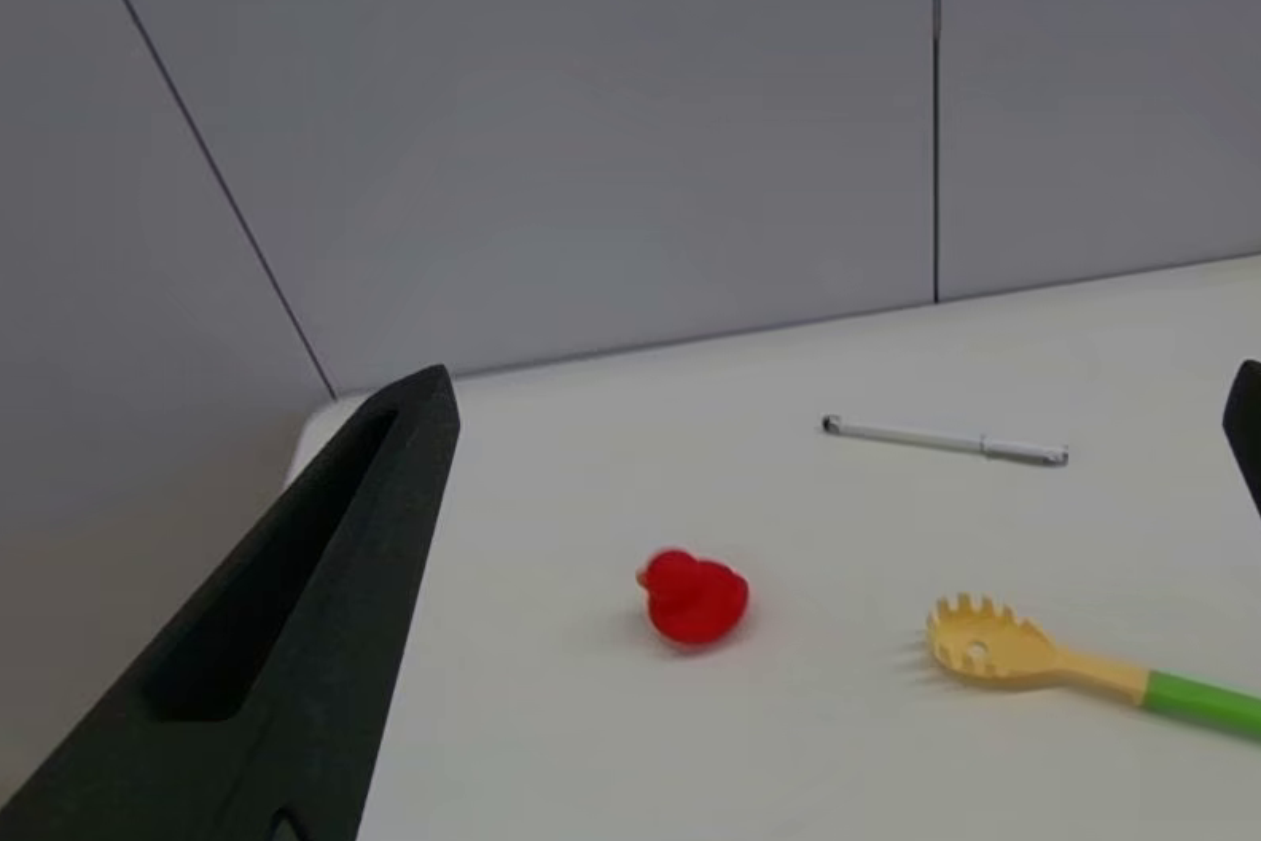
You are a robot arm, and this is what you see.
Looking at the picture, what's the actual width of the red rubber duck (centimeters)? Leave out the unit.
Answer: 5.1
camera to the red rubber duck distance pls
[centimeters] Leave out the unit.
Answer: 49.0
